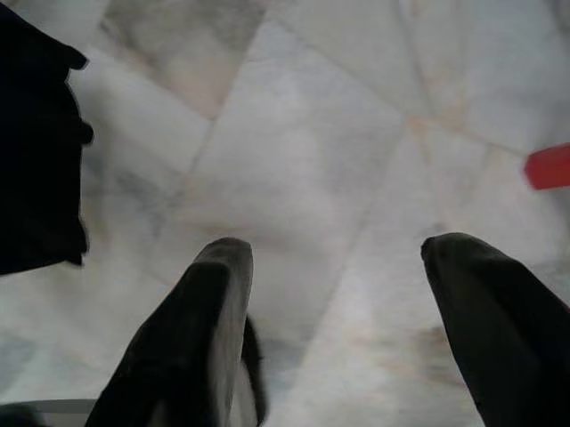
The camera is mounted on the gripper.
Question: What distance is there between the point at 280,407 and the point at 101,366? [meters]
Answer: about 0.353m

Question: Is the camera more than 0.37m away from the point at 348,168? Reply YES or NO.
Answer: YES

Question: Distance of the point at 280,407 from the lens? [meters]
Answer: about 0.649m

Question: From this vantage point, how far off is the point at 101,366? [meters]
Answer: about 0.685m

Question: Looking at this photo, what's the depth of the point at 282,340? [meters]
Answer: about 0.662m

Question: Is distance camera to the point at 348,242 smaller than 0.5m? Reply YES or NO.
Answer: NO

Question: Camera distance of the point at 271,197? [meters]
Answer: about 0.688m

